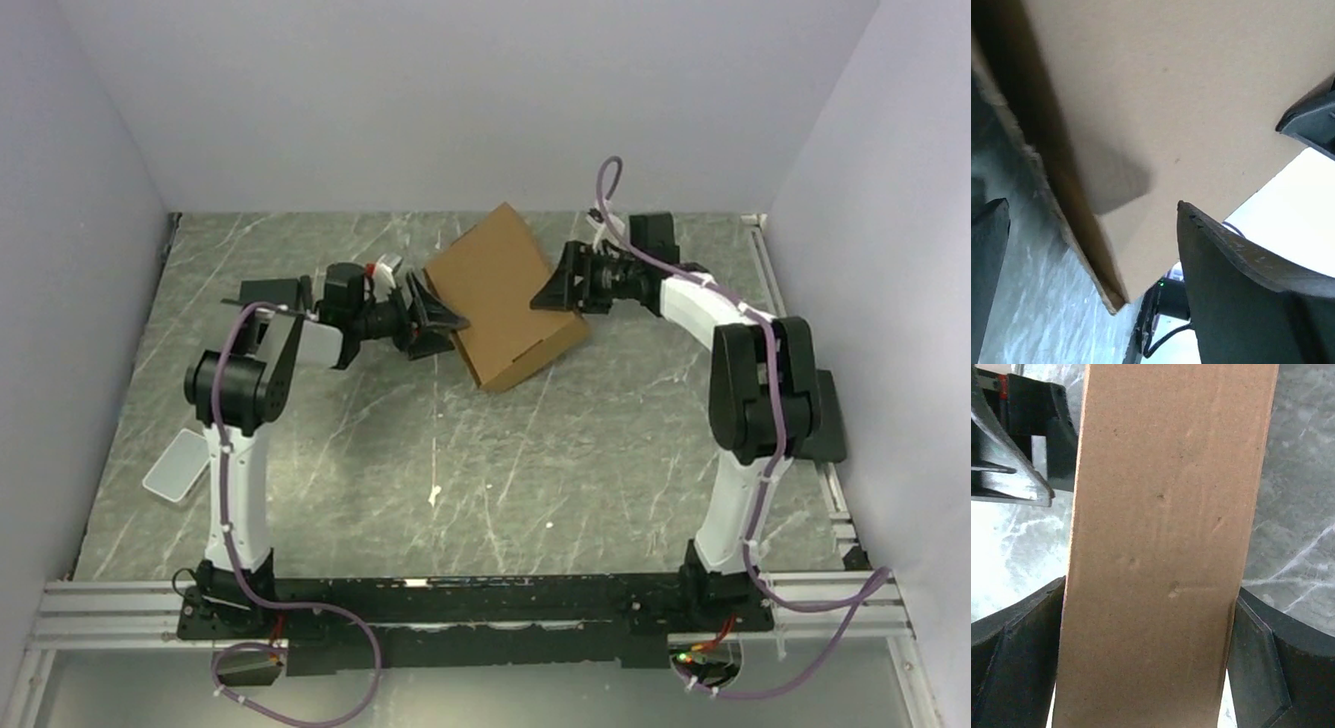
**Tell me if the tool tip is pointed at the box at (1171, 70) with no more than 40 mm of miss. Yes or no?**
no

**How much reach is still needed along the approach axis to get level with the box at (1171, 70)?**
24 mm

